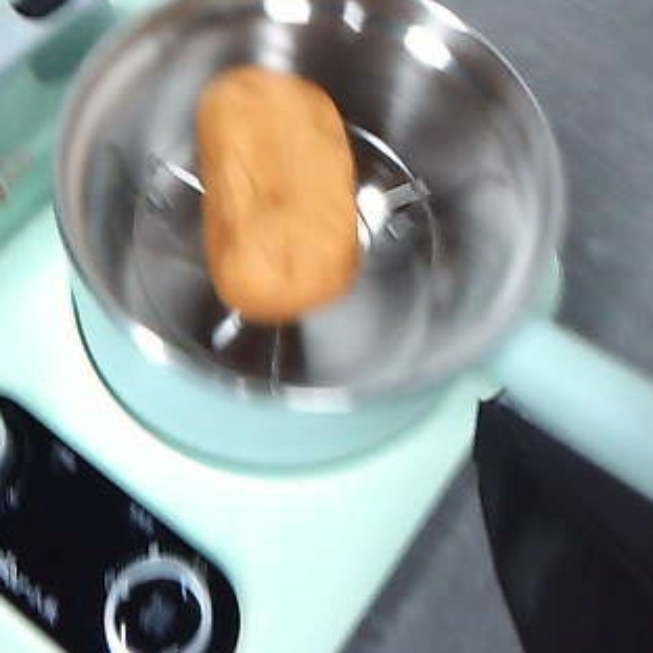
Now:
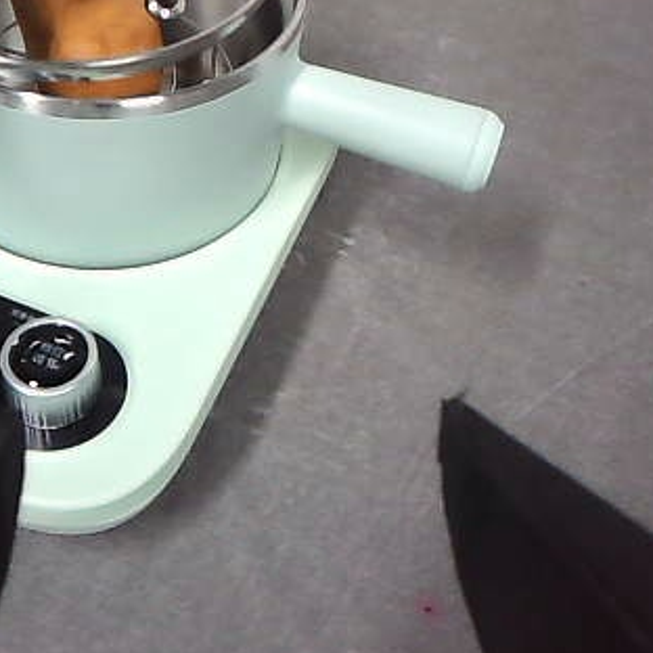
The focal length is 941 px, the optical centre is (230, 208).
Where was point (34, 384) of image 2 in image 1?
[137, 650]
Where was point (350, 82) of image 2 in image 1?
[579, 358]
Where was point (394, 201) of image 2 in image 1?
hidden
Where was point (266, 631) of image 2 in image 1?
out of view
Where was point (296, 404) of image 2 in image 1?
[419, 631]
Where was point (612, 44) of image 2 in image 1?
out of view
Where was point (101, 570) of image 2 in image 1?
out of view
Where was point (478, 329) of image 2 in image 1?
hidden
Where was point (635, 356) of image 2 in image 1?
out of view
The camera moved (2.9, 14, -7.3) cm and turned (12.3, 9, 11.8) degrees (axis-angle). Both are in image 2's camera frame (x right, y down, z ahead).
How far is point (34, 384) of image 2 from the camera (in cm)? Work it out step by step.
In image 1: (137, 650)
Lens distortion: small
With the camera's turn undone = (137, 650) rotated by (-12.3, -9, -11.8) degrees = (93, 971)
Disparity in y = 971 − 384 = 587 px
Pixels from centre = 971 − 208 = 763 px
Depth = (focal length × move down − pixels from centre × move ahead) ÷ disparity = (941 × 14 − 763 × (-7.3)) ÷ 587 = (13174 − (-5569.9)) ÷ 587 = 18743.9 ÷ 587 = 31.9 cm
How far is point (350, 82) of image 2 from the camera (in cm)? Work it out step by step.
In image 1: (579, 358)
Lens distortion: small
With the camera's turn undone = (579, 358) rotated by (-12.3, -9, -11.8) degrees = (476, 500)
Disparity in y = 500 − 82 = 418 px
Pixels from centre = 500 − 208 = 292 px
Depth = (focal length × move down − pixels from centre × move ahead) ÷ disparity = (941 × 14 − 292 × (-7.3)) ÷ 418 = (13174 − (-2131.6)) ÷ 418 = 15305.6 ÷ 418 = 36.6 cm
